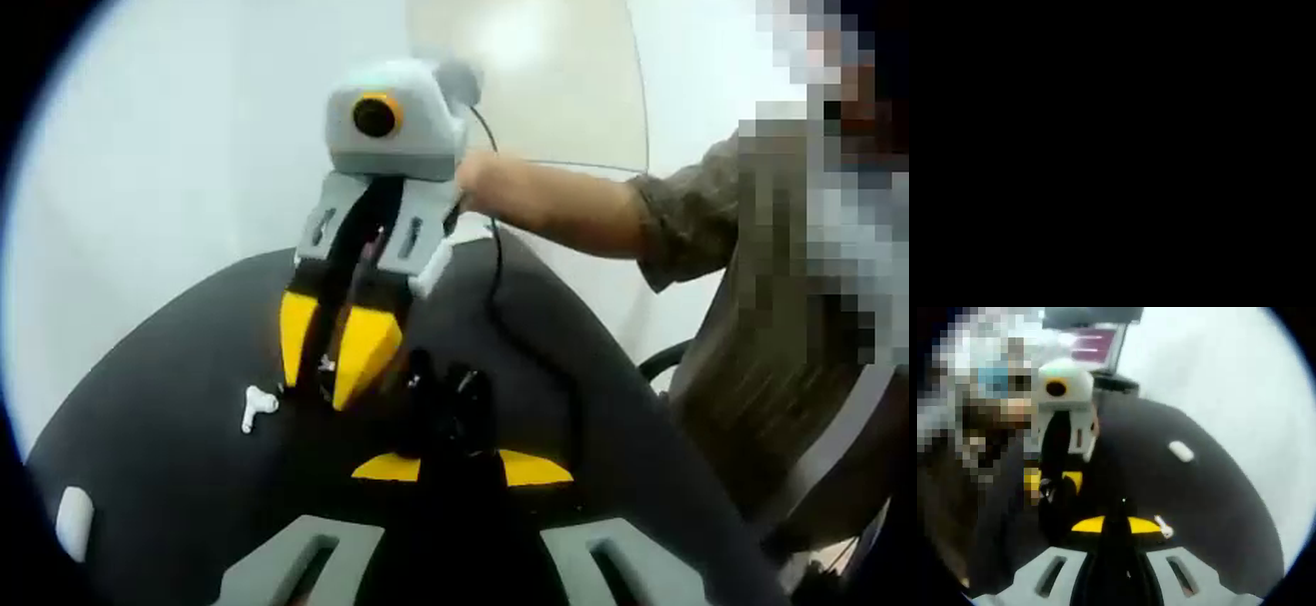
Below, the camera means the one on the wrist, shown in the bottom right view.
the earphone located at (1164, 527) depth estimate: 130mm
additional distance the table located at (1210, 512) beyond the black case located at (1050, 494): 52mm
camera-to-white case located at (1181, 451) distance: 264mm
d(the white case located at (1181, 451), the black case located at (1050, 494)): 261mm
Distance (the table located at (1210, 512), point (1220, 431)): 440mm
which farther point (1015, 506) vs point (1220, 431): Point (1220, 431)
point (1127, 430) to point (1066, 479) depth separation: 184mm
